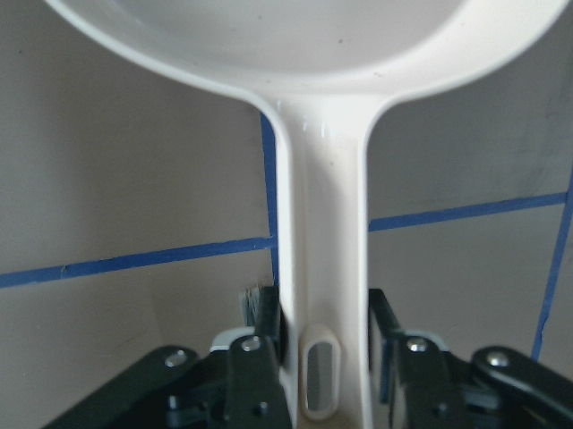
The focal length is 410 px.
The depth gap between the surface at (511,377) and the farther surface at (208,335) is 19.7 centimetres.
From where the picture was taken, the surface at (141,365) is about 9.9 centimetres away.
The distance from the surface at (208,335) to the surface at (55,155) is 15.3 centimetres.
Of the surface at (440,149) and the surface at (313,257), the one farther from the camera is the surface at (440,149).
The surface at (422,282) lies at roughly 32.1 centimetres from the camera.
